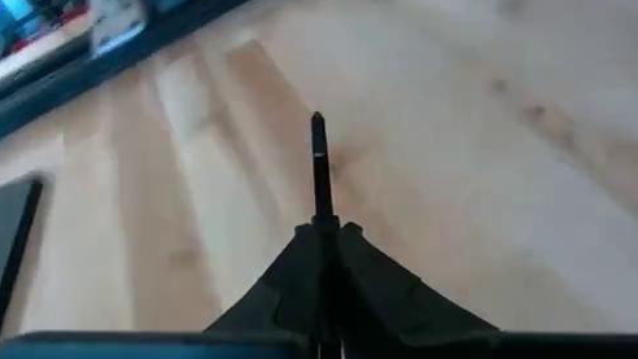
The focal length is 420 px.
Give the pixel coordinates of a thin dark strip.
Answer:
(318, 169)

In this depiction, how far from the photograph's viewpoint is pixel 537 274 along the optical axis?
16.9 centimetres

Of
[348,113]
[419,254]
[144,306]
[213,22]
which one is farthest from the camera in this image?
[213,22]

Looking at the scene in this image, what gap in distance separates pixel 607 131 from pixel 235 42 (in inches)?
10.21

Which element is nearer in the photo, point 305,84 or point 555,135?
point 555,135

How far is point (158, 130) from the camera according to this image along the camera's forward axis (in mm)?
296

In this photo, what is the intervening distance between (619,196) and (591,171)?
0.014 meters

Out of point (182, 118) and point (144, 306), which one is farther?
point (182, 118)

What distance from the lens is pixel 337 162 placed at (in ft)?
0.756

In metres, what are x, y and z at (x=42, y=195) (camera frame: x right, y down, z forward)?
(-0.202, 0.011, 0.291)

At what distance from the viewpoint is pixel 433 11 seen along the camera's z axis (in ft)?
0.945

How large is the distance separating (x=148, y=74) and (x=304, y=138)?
181mm

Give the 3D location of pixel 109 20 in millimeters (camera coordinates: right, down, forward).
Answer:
(-199, -152, 380)

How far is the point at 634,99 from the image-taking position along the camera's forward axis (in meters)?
0.204

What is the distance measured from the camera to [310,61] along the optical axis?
0.960 ft

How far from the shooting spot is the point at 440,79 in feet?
0.809

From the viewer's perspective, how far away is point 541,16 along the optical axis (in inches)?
10.03

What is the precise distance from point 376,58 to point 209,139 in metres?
0.121
